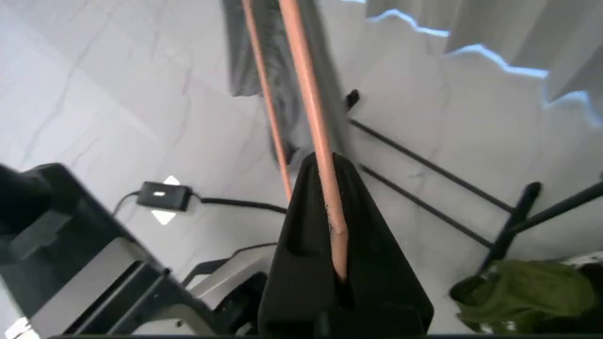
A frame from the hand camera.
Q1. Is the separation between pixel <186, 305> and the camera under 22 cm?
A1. Nope.

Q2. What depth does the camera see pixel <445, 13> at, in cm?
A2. The camera is 122.6 cm from pixel <445, 13>.

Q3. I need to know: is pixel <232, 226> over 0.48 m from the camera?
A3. Yep.

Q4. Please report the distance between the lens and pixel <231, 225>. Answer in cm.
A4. It's 114.6 cm away.

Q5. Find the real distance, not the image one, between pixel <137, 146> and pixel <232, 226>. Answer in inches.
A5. Estimated: 24.4 in.

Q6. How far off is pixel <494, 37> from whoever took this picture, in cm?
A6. Maybe 116.4 cm.

